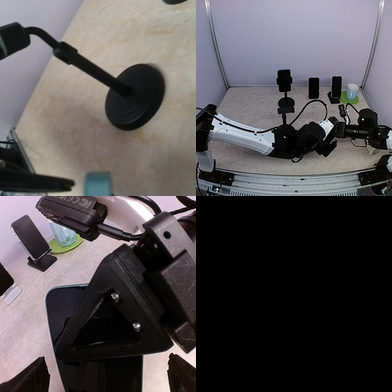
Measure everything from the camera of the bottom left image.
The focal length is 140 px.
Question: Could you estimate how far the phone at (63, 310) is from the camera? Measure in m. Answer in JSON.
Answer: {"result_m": 0.10}

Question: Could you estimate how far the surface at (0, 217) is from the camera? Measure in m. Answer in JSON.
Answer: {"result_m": 0.43}

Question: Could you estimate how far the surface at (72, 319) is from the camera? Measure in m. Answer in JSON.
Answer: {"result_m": 0.09}

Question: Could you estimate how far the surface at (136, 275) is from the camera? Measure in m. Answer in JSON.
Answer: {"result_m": 0.07}

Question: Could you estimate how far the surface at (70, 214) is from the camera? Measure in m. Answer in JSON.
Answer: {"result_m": 0.08}

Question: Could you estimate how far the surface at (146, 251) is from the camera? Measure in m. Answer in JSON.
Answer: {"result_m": 0.07}

